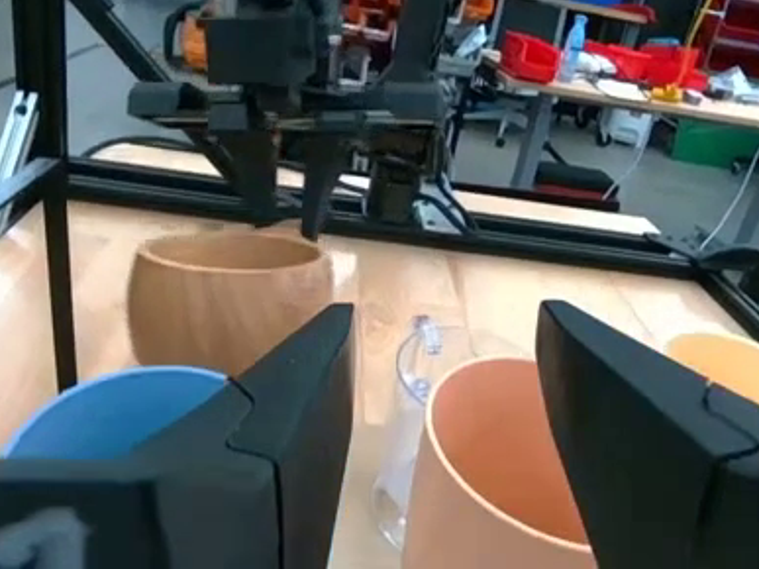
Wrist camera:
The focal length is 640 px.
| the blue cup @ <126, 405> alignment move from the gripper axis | 9.5 cm left, 7.5 cm down |
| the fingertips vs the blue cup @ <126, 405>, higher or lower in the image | higher |
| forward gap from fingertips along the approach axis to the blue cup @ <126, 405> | 7.8 cm |
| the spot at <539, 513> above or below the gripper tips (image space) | below |
